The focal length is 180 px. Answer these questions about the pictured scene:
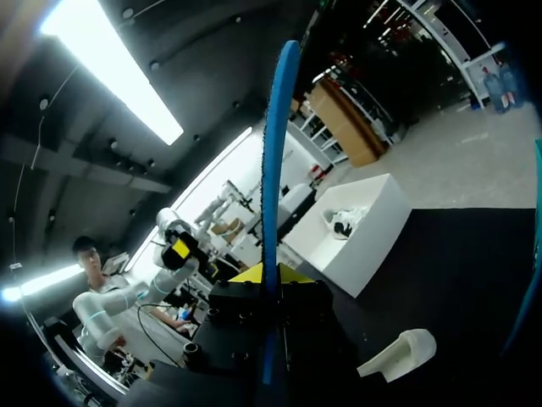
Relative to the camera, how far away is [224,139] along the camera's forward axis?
15.268 ft

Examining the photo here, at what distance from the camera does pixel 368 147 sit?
281.6 centimetres

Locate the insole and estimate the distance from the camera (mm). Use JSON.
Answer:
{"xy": [271, 170], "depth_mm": 77}

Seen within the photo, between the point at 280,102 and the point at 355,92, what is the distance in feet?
11.22

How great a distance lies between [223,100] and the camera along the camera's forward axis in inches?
154.13

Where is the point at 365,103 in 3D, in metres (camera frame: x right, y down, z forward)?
(1.698, -1.766, 2.612)

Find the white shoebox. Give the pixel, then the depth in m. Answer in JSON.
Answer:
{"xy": [356, 241], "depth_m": 0.360}

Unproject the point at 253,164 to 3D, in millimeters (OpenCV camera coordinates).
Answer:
(-504, -938, 4753)

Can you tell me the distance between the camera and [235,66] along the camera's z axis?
3026 millimetres

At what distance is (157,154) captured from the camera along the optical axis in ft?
10.90

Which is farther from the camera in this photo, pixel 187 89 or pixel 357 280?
pixel 187 89

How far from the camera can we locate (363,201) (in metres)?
0.54

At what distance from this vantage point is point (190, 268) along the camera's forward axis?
1.893 feet

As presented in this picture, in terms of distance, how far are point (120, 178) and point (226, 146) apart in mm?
2976

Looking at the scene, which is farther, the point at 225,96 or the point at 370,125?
the point at 225,96

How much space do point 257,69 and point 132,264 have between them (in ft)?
21.66

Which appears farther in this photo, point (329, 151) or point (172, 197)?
point (329, 151)

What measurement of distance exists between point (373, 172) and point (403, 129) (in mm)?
1125

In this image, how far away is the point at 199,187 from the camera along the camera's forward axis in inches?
179.24
